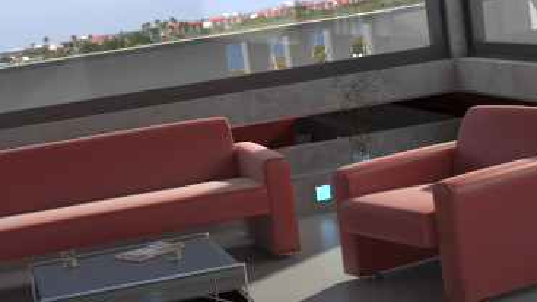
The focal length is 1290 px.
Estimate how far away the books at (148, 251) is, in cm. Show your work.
Endpoints: (115, 255), (182, 249)
Physical size ≈ 36.5 cm
Size in pixels = sqrt((182 - 115)^2 + (255 - 249)^2) = 67 px
Distance = focal length * physical size / size in pixels = 1290 * 36.5 / 67 = 702.8 cm
